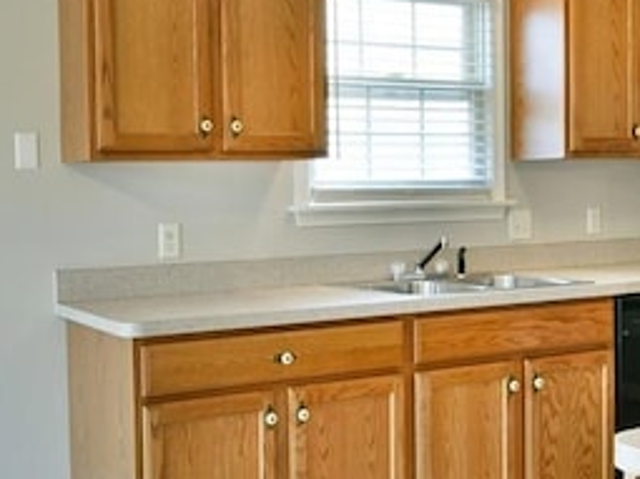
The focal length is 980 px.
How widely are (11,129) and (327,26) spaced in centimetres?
112

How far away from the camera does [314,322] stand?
9.46 ft

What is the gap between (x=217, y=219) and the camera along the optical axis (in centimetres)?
336

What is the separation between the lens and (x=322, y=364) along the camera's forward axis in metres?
2.91

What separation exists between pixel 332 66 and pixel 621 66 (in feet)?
3.84

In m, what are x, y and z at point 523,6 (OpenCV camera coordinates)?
(0.80, -0.93, 3.94)

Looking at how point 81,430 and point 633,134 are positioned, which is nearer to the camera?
point 81,430

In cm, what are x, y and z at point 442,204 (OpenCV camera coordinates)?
(47, -14, 380)

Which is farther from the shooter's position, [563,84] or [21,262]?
[563,84]

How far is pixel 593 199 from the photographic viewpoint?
428 centimetres

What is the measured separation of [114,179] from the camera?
3157 mm

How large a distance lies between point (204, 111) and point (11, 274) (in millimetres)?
788

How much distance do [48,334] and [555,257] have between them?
213cm

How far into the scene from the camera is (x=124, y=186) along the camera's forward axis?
318cm

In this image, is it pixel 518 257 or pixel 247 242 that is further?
pixel 518 257

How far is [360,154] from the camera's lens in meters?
3.66

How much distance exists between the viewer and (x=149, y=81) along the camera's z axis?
288 centimetres

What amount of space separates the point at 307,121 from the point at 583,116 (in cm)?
124

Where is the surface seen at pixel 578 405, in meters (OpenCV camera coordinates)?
(0.88, 0.56, 3.44)

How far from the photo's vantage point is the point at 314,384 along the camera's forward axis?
290 centimetres

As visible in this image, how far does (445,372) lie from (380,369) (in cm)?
24
